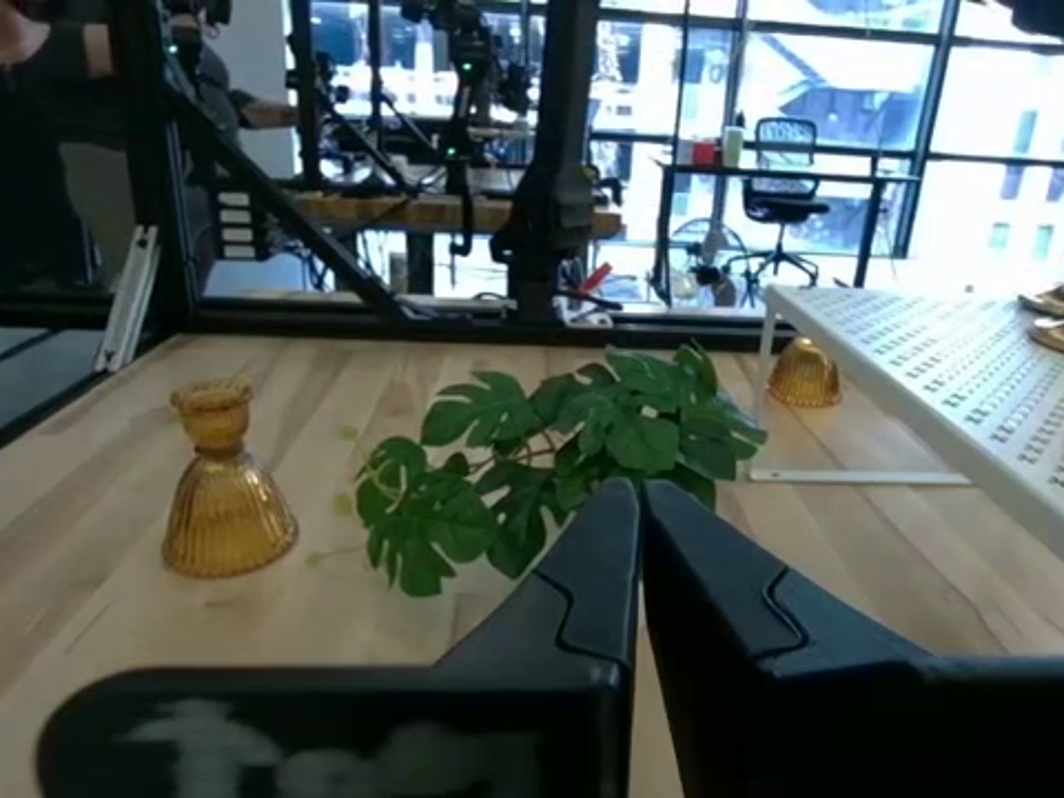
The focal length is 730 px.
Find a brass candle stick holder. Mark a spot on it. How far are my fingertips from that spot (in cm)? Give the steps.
Where the fingertips would meet: at (655, 523), depth ≈ 10.9 cm
Brass candle stick holder: at (229, 533), depth ≈ 37.4 cm
Forward = object depth - fingertip depth = 37.4 - 10.9 = 26.5 cm
Right of the fingertips ≈ -19.5 cm
Down from the fingertips ≈ 5.1 cm
Total distance = √(forward² + right² + down²) = √(26.5² + (-19.5)² + 5.1²) = 33.3 cm
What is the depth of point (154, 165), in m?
0.674
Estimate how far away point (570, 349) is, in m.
0.754
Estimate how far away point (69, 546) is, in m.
0.386
